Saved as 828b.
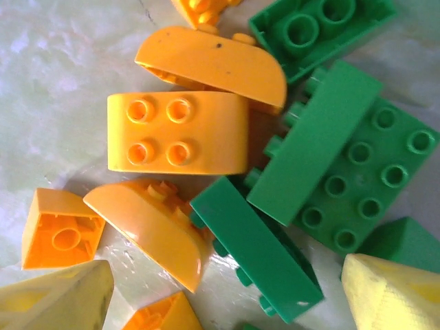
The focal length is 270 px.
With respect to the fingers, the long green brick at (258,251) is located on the right.
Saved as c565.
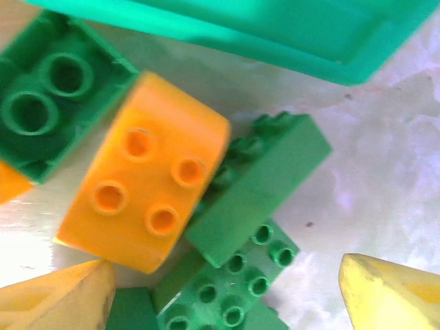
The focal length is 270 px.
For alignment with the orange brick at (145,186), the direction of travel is left.
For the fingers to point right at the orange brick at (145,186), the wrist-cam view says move up.
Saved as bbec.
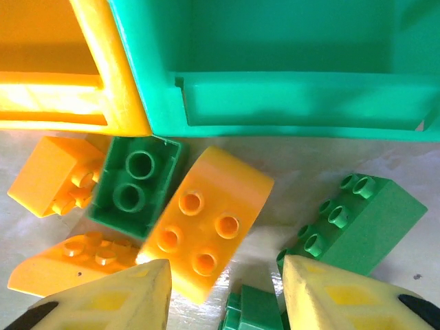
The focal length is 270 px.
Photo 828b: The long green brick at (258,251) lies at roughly 4.2 in from the camera.
